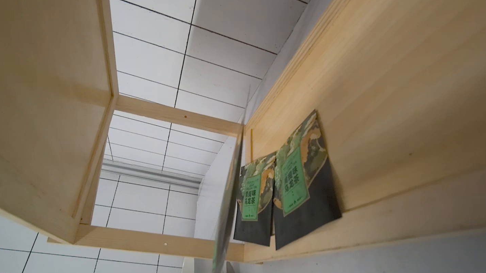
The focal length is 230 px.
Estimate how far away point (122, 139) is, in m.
0.64
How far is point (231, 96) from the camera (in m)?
0.46
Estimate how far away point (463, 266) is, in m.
0.10
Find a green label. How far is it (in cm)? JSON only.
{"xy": [294, 188], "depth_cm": 19.5}
